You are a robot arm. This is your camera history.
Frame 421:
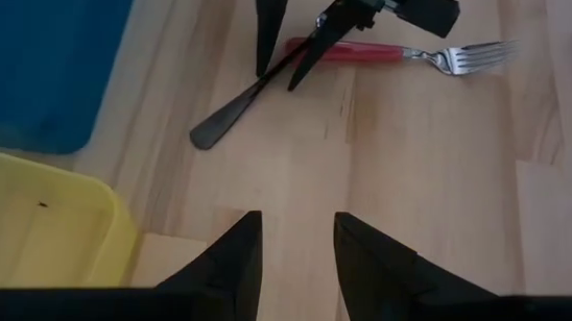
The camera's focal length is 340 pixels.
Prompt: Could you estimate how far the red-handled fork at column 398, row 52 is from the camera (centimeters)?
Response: 29.1 cm

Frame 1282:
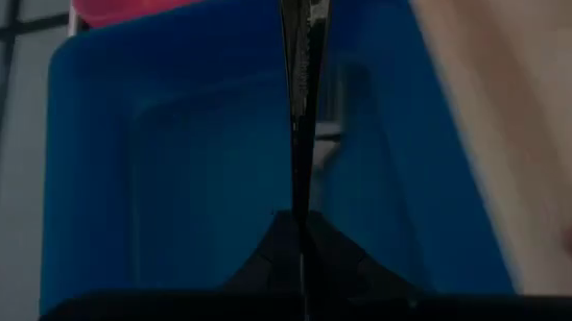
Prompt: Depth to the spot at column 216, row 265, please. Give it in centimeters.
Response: 19.3 cm

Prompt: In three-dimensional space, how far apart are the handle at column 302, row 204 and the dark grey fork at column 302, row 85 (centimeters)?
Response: 3.4 cm

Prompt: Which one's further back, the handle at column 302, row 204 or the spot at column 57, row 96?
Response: the spot at column 57, row 96

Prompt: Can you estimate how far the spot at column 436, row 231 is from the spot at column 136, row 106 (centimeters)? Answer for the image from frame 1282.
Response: 19.9 cm

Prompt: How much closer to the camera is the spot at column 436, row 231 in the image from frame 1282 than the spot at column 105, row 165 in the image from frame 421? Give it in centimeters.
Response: 6.0 cm

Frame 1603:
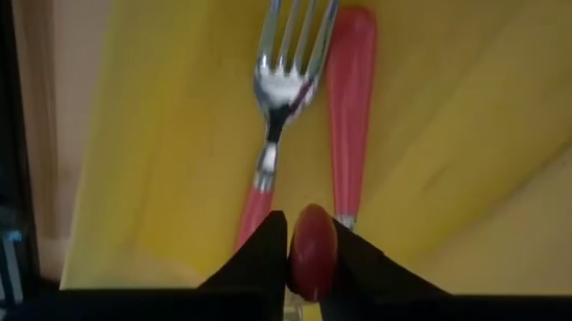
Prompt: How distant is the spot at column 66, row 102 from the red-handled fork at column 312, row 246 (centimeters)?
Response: 13.9 cm

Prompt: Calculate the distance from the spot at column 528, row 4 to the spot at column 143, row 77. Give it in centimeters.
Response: 14.8 cm

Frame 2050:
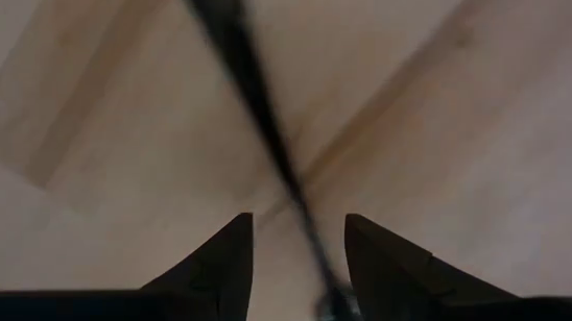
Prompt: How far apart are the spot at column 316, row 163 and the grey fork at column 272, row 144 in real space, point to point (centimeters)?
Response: 1.7 cm

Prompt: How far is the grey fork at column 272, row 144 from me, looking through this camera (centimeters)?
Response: 11.7 cm

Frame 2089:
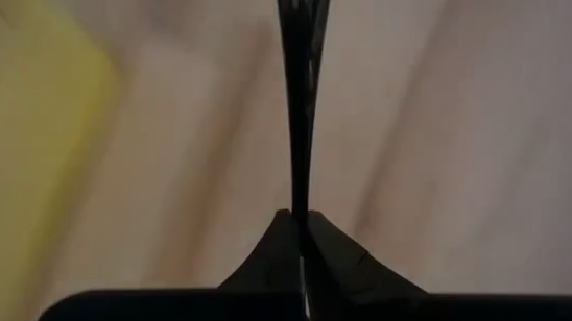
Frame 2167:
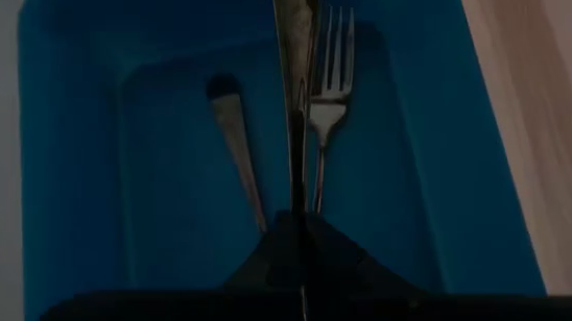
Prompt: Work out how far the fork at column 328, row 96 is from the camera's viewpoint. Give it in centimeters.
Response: 18.9 cm

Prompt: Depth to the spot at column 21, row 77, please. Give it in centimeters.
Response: 14.5 cm

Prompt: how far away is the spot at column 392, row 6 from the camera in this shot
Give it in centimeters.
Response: 17.6 cm

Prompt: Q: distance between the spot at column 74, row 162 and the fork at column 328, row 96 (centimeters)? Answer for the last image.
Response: 13.6 cm

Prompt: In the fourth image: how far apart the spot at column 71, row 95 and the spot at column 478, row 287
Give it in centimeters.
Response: 12.0 cm

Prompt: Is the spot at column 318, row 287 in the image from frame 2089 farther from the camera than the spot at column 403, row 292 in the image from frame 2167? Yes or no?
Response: yes

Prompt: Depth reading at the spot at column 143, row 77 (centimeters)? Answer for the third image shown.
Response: 14.1 cm

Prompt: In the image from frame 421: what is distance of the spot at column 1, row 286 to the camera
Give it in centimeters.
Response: 19.6 cm

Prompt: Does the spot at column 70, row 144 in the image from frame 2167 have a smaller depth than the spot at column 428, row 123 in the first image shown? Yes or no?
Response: yes

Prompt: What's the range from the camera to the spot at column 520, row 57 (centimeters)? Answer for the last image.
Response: 19.1 cm

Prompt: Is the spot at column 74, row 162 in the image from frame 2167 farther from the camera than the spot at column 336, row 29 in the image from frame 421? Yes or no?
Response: no

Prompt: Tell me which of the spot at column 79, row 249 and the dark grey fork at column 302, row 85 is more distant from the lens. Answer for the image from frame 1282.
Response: the spot at column 79, row 249

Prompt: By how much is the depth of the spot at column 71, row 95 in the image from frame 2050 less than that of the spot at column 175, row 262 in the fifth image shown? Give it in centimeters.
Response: 6.7 cm

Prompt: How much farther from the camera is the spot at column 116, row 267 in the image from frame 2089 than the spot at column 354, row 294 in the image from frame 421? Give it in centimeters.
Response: 8.3 cm

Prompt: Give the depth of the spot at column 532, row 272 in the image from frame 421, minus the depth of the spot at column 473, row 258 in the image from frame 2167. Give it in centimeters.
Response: 10.7 cm

